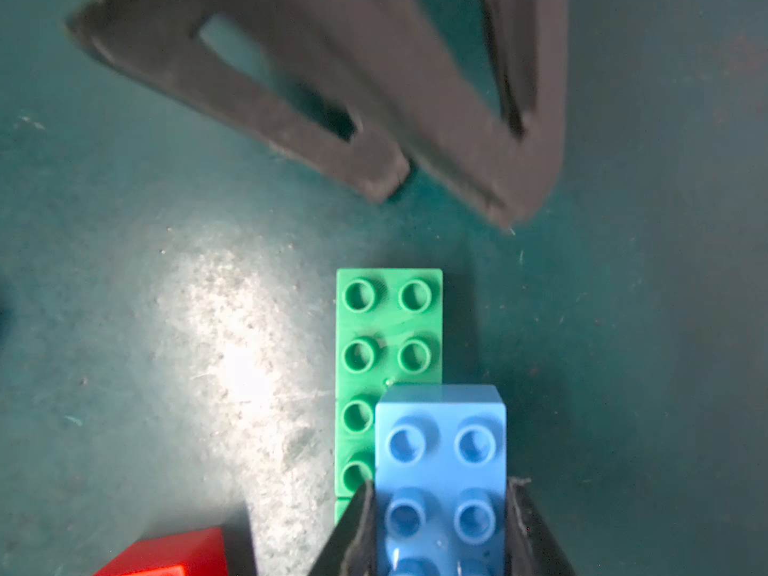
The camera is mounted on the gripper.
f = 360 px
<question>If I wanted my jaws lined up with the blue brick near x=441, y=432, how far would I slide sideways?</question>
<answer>left by 0.1 cm</answer>
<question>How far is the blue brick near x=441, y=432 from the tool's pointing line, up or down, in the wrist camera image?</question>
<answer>up by 2.7 cm</answer>
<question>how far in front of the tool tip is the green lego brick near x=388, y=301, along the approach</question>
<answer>around 3.6 cm</answer>
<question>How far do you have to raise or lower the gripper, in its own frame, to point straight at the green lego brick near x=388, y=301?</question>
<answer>up by 3.9 cm</answer>
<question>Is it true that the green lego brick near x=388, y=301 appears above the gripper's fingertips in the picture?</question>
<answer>yes</answer>
